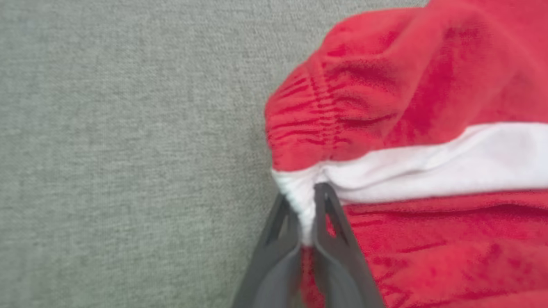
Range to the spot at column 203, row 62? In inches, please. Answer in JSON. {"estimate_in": 5}
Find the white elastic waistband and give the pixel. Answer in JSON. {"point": [295, 190]}
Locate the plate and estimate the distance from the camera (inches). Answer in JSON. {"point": null, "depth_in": null}
